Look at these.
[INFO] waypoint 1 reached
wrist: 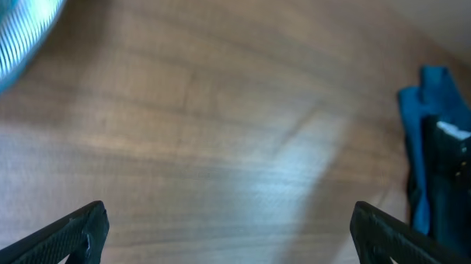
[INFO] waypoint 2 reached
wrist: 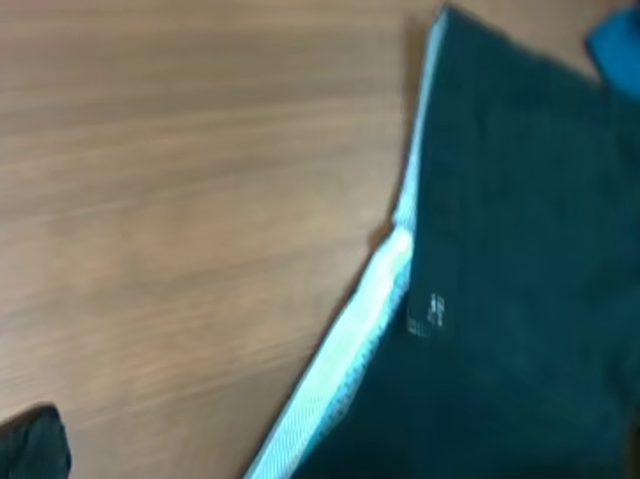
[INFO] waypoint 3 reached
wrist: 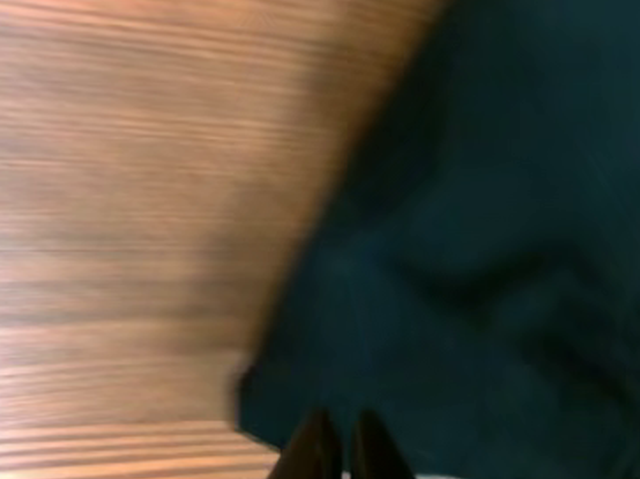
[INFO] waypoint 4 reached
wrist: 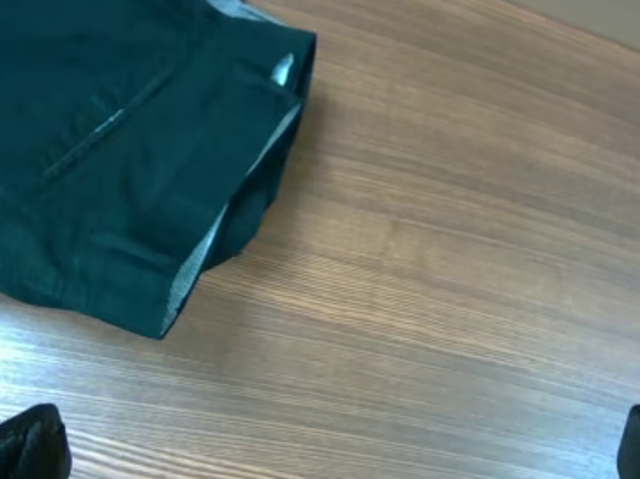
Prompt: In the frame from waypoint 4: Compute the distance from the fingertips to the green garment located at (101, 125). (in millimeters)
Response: 336 millimetres

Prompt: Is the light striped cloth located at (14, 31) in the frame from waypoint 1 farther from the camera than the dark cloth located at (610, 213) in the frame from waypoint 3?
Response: no

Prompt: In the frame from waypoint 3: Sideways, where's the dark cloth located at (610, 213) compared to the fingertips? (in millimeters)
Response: 105 millimetres right

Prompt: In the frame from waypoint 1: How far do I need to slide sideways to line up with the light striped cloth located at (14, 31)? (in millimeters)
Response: 129 millimetres left

